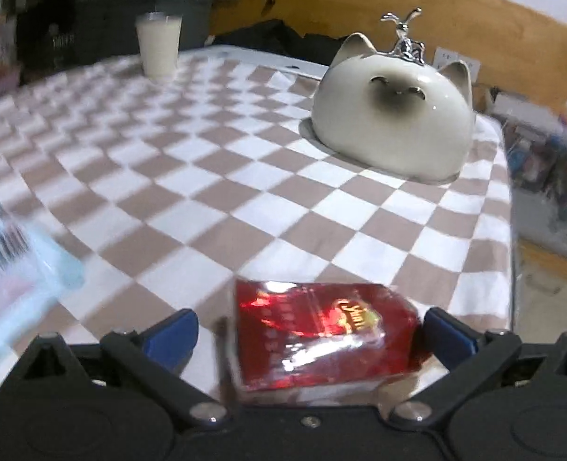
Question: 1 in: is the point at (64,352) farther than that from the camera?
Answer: Yes.

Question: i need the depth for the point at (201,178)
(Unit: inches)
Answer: The camera is 11 in from the point at (201,178).

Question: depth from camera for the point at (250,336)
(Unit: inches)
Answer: Close to 4 in.

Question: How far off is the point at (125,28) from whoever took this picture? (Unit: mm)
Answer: The point at (125,28) sits about 1205 mm away.

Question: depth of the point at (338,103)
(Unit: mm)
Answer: 317 mm.

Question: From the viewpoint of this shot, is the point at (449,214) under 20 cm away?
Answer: No.

